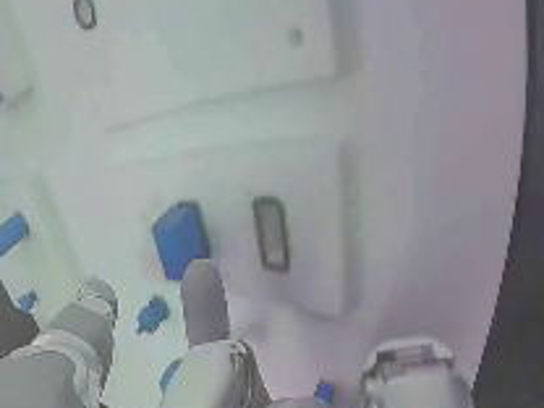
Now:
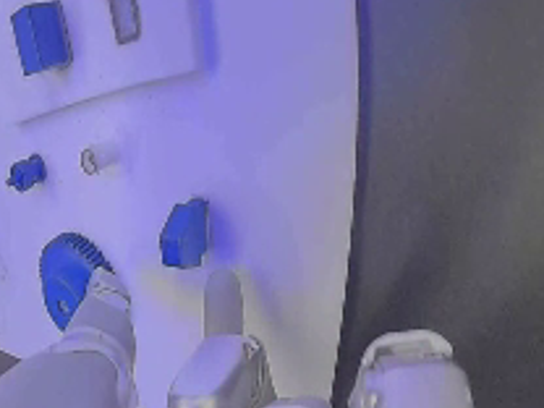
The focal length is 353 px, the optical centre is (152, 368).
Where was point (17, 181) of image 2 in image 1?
[145, 328]
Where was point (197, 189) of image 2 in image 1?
[325, 377]
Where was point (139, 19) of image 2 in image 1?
[289, 257]
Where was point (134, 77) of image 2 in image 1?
[279, 299]
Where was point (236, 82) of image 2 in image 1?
[375, 324]
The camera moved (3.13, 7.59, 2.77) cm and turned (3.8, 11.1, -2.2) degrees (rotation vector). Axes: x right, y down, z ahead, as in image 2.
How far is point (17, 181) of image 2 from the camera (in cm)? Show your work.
Match in image 1: (145, 328)
Lens distortion: too large to triangulate
Depth ~ 17.1 cm
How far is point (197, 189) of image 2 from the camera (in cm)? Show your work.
Match in image 1: (325, 377)
Lens distortion: too large to triangulate
Depth ~ 13.5 cm
